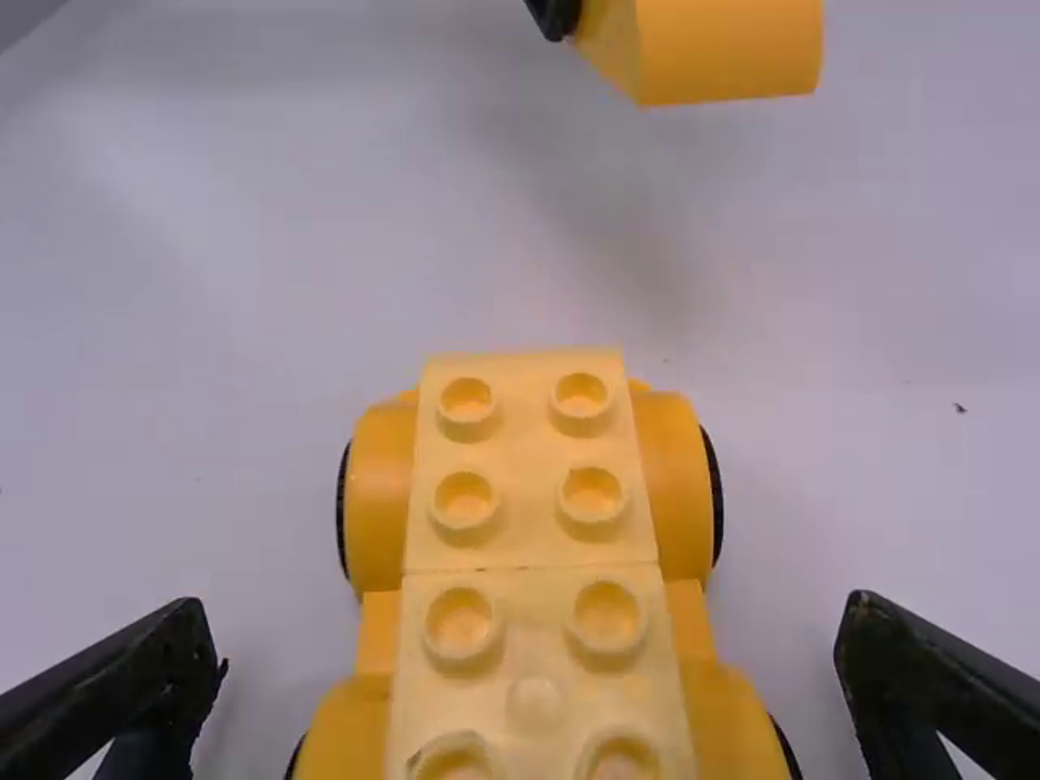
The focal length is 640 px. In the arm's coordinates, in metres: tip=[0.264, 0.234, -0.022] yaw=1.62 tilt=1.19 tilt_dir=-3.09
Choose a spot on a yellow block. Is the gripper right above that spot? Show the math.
Yellow block: pixel (662, 49)
Where the gripper would land: (526, 631)
Offset right in the picture: about 0.023 m
Offset up in the picture: about 0.073 m
Picture right, in the arm's axes = (cos(yaw), sin(yaw)) = (cos(1.62), sin(1.62)) = (-0.049, 0.999)
Picture up, in the arm's axes = (-sin(yaw), cos(yaw)) = (-0.999, -0.049)
Move = offset right * picture right + offset up * picture up = 0.023 * (-0.049, 0.999) + 0.073 * (-0.999, -0.049) = (-0.074, 0.019) m
New position = tip + move = (0.264, 0.234) + (-0.074, 0.019) = (0.190, 0.253) m
Distance to move = sqrt((-0.074)^2 + 0.019^2) = 0.076 m
Lined up (within 0.02 m)? 0.076 >= 0.02, so no
